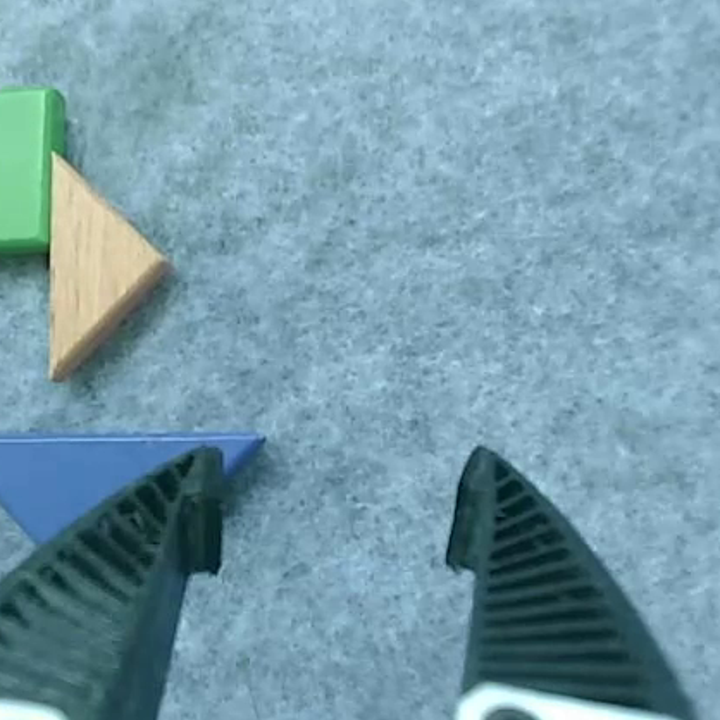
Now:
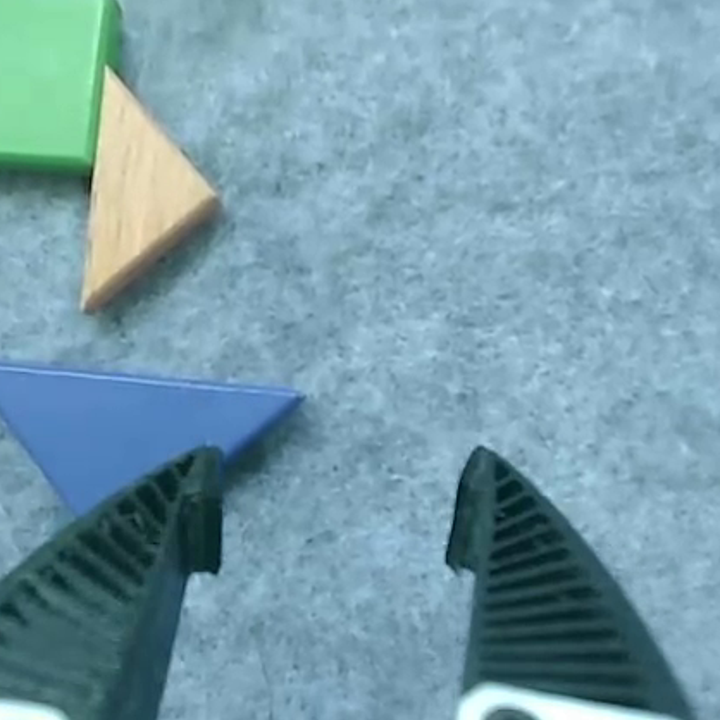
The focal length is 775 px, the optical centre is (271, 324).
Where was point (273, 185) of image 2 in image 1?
[217, 243]
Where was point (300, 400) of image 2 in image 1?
[262, 441]
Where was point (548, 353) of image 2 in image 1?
[489, 374]
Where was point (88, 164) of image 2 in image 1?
[45, 242]
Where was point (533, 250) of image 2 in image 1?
[463, 278]
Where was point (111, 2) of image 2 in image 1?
[52, 92]
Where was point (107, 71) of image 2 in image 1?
[54, 156]
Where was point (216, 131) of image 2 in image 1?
[160, 199]
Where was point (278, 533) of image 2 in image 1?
[255, 570]
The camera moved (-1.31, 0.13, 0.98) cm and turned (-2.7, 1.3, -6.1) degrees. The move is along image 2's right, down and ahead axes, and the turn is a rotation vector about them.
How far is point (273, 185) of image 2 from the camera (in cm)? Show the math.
In image 1: (217, 243)
Lens distortion: small
Without the rotation = (217, 243) rotated by (2.7, -1.3, 6.1) degrees = (210, 199)
Parallax in x = 210 - 273 = -63 px
Pixels from centre = 210 - 271 = -61 px
Depth = (focal length · move right - pixels from centre · move ahead) / parallax = (775 · (-1.31) - (-61) · 0.98) / (-63) = (-1015.25 - (-59.78)) / (-63) = -955.47 / (-63) = 15.2 cm
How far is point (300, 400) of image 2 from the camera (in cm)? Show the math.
In image 1: (262, 441)
Lens distortion: small
Without the rotation = (262, 441) rotated by (2.7, -1.3, 6.1) degrees = (234, 401)
Parallax in x = 234 - 300 = -66 px
Pixels from centre = 234 - 271 = -37 px
Depth = (focal length · move right - pixels from centre · move ahead) / parallax = (775 · (-1.31) - (-37) · 0.98) / (-66) = (-1015.25 - (-36.26)) / (-66) = -978.99 / (-66) = 14.8 cm
